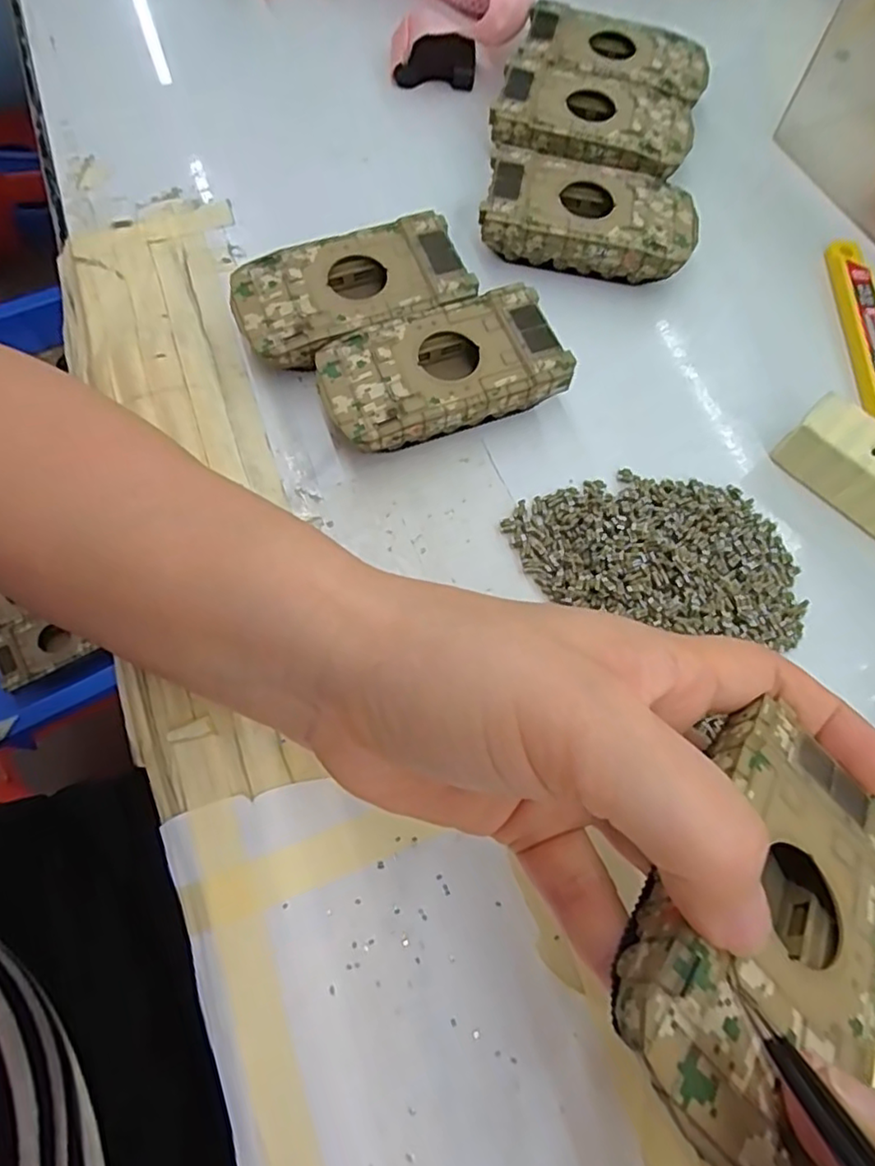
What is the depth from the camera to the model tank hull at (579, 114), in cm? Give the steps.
Opposite edges: (495, 100), (693, 142)
Physical span parallel to the image plane ≈ 10.2 cm
Span in the image = √((693 - 495)² + (142 - 100)²) = 202 px
Focal length ≈ 630 px
Distance = focal length · physical span / span in the image = 630 · 10.2 / 202 = 31.8 cm
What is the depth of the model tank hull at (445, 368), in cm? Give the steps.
Opposite edges: (324, 408), (558, 338)
Physical span parallel to the image plane ≈ 10.1 cm
Span in the image = √((558 - 324)² + (408 - 338)²) = 244 px
Distance = focal length · physical span / span in the image = 630 · 10.1 / 244 = 26.1 cm
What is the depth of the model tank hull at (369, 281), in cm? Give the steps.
Opposite edges: (239, 331), (450, 237)
Physical span parallel to the image plane ≈ 10.0 cm
Span in the image = √((450 - 239)² + (331 - 237)²) = 231 px
Distance = focal length · physical span / span in the image = 630 · 10.0 / 231 = 27.3 cm
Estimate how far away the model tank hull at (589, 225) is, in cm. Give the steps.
Opposite edges: (483, 200), (697, 244)
Physical span parallel to the image plane ≈ 10.3 cm
Span in the image = √((697 - 483)² + (244 - 200)²) = 218 px
Distance = focal length · physical span / span in the image = 630 · 10.3 / 218 = 29.8 cm
